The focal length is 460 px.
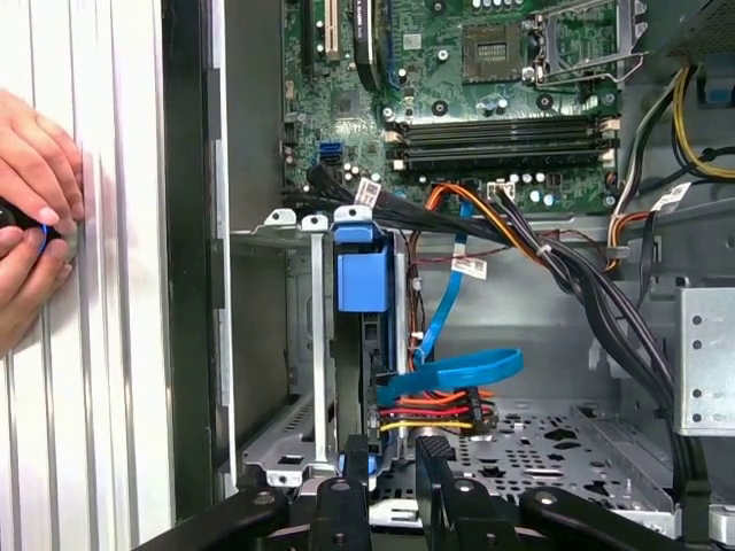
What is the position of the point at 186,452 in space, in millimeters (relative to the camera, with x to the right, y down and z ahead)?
(-80, 78, 204)

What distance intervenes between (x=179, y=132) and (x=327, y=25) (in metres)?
0.190

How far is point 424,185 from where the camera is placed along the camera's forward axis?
341 mm

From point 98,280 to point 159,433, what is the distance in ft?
0.479

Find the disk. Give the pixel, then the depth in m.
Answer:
[363,282], 0.208 m

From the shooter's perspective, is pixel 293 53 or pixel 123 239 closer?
pixel 293 53

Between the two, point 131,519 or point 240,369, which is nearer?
point 240,369

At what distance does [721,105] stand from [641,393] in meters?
0.213

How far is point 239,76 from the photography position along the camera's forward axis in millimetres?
275

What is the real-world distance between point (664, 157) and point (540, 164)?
0.092 m

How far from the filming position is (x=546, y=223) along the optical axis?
0.337 meters

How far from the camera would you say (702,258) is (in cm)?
22.7

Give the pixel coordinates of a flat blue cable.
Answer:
[459, 370]

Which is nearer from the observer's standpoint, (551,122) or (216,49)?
(216,49)

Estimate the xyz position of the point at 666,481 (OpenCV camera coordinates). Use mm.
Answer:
(149, 99, 222)

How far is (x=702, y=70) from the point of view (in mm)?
309

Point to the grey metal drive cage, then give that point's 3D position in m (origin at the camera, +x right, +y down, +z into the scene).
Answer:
[287, 344], at (-0.062, 0.052, 0.366)

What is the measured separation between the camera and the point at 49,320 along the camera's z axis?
0.411m

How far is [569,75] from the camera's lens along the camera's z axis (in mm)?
323

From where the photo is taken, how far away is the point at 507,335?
35.4 centimetres
